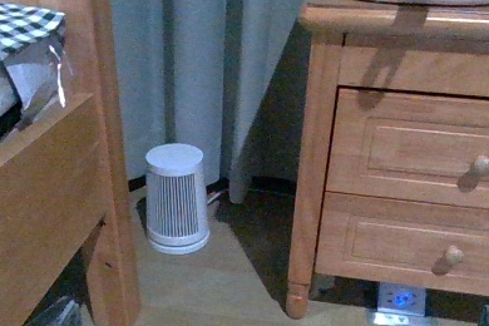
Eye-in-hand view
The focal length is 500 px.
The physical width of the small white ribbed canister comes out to 108 mm.
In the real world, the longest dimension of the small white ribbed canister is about 210 mm.
